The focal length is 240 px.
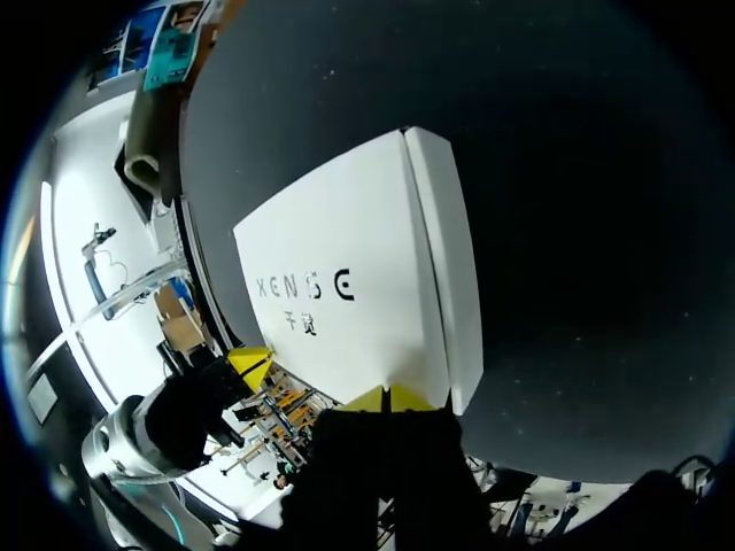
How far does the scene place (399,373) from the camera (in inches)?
4.18

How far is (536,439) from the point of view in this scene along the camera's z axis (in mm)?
135

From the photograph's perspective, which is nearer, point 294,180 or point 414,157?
point 414,157

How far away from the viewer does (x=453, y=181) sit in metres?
0.095

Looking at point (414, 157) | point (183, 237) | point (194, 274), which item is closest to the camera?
point (414, 157)

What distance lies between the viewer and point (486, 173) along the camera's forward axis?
9.8 cm

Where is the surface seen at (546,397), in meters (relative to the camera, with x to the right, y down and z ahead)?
(0.107, 0.069, 0.121)

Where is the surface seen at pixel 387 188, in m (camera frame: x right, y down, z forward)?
(0.002, -0.038, 0.083)

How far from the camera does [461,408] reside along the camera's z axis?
4.25 inches

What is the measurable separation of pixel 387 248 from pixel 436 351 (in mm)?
47

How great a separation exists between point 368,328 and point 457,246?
0.054 meters

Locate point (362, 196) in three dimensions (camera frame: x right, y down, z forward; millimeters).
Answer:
(-8, -38, 90)

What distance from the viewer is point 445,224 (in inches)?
3.40

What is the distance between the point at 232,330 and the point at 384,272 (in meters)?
0.604

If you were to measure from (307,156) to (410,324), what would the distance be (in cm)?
15.3

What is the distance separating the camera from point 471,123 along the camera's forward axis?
0.296 feet

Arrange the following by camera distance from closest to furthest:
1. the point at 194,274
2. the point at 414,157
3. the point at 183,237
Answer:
the point at 414,157, the point at 183,237, the point at 194,274

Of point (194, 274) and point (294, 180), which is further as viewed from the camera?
point (194, 274)

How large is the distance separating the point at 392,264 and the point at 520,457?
205mm

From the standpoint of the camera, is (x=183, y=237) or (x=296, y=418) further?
(x=296, y=418)

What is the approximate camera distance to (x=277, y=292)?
157 millimetres

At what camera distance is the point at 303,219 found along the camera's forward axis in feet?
0.384

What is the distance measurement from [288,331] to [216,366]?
0.327 ft
